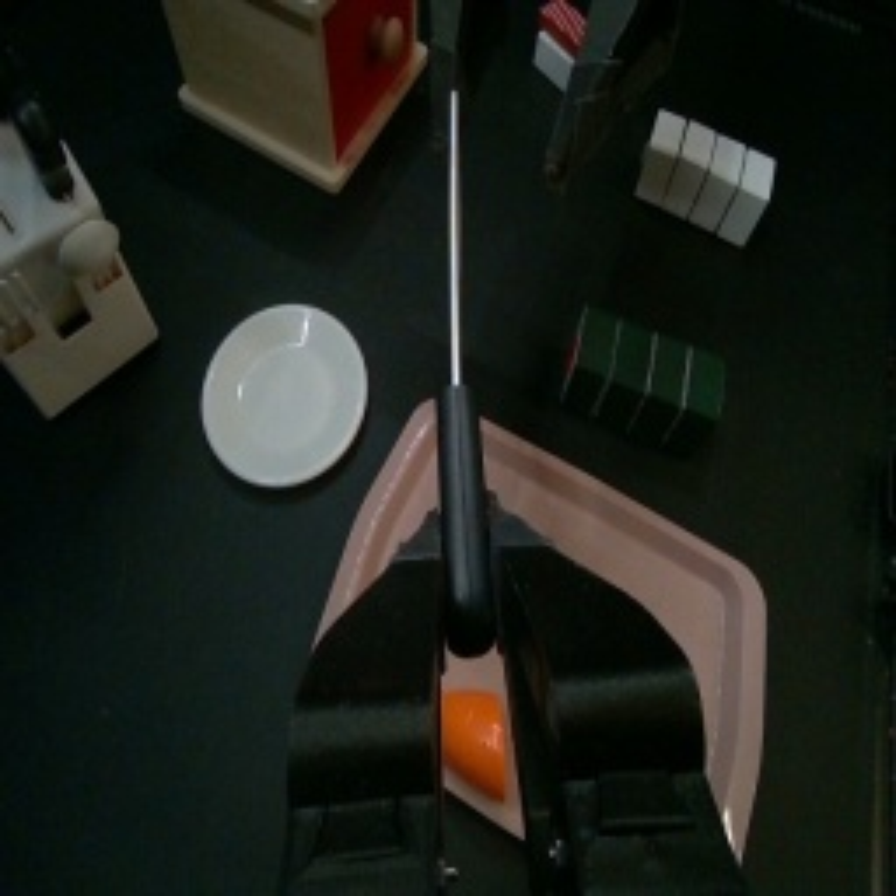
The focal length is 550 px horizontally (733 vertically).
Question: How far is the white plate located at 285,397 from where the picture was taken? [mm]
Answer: 334 mm

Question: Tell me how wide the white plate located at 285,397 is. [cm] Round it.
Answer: 10 cm

